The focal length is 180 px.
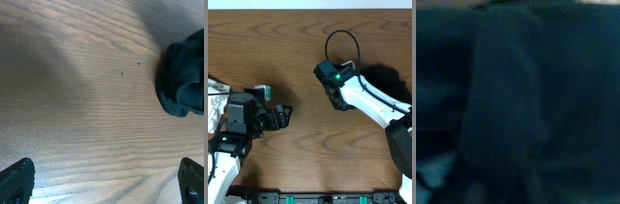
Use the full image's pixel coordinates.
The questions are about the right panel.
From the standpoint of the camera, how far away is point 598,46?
0.114 meters

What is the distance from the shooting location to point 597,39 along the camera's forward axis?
114 mm

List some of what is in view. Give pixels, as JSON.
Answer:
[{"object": "dark shirt cloth", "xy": [554, 85]}]

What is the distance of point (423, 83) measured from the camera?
3.59 inches

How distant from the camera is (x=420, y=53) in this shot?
88 mm
